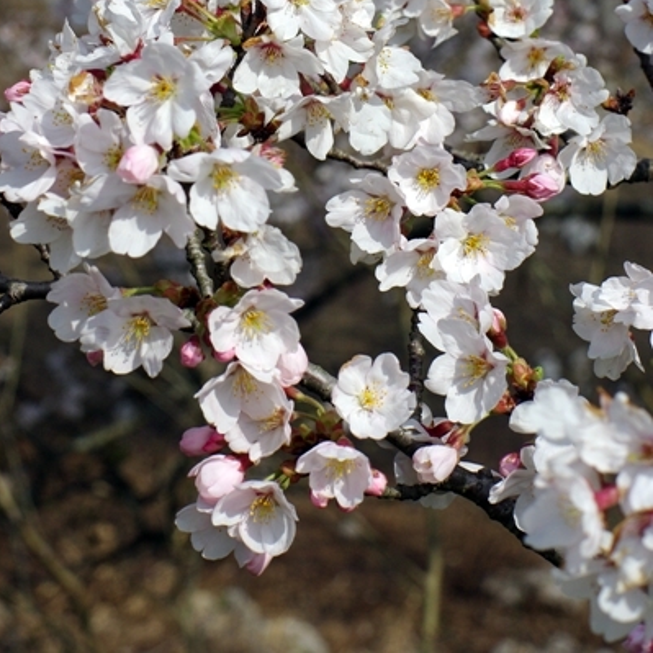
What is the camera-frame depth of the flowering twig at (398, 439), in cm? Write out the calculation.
Opposite edges: (306, 374), (559, 563)
Actual size parallel to the image plane ~ 11.6 cm
Size in pixels = sqrt((559 - 306)**2 + (563 - 374)**2) = 316 px
Focal length ~ 2720 px
Depth = focal length * actual size / size in pixels = 2720 * 11.6 / 316 = 99.8 cm
